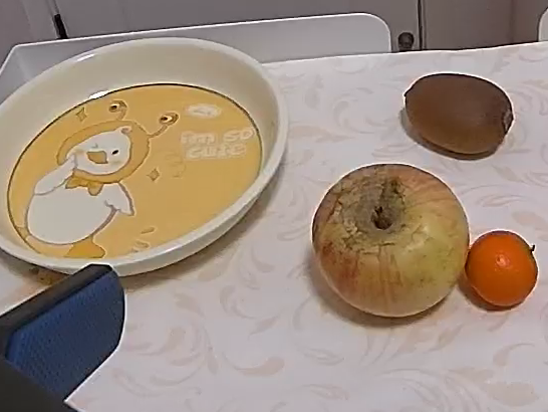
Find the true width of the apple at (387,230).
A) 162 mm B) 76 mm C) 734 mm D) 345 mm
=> B) 76 mm
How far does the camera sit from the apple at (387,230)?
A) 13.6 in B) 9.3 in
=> A) 13.6 in
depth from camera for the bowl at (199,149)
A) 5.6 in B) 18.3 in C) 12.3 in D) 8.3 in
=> B) 18.3 in
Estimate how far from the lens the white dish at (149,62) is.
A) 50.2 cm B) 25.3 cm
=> A) 50.2 cm
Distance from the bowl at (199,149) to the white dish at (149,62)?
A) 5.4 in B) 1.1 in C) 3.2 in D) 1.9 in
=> C) 3.2 in
